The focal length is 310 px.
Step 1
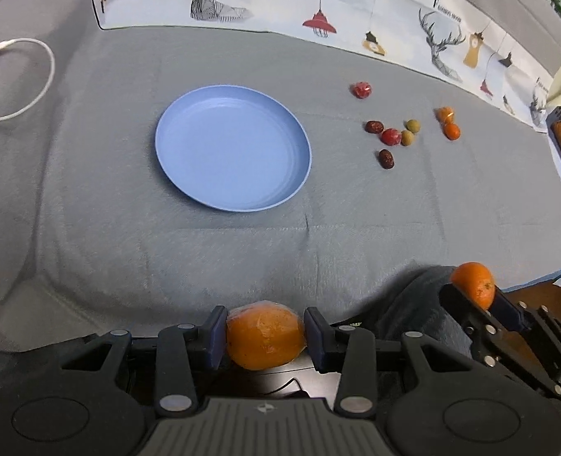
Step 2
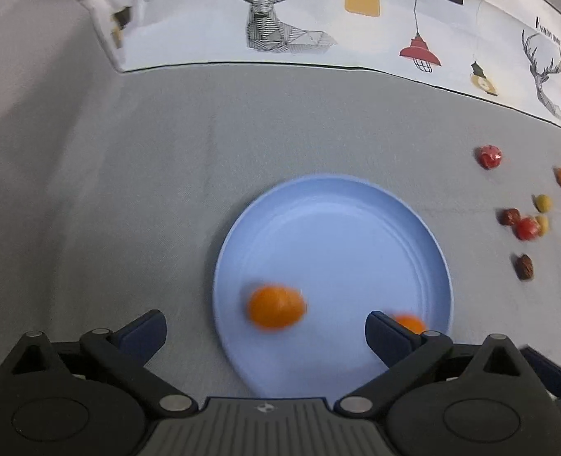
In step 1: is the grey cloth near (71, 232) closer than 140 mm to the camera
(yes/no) No
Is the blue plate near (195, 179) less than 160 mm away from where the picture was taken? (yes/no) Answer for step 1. No
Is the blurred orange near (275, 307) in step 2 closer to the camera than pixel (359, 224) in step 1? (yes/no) Yes
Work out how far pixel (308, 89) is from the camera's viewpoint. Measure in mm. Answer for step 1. 484 mm
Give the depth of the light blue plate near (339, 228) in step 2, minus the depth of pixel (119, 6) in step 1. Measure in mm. -152 mm
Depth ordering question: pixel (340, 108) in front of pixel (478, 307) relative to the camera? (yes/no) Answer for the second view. No
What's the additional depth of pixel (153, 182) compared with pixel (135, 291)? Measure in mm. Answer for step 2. 42 mm
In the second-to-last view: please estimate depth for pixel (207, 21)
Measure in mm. 477 mm
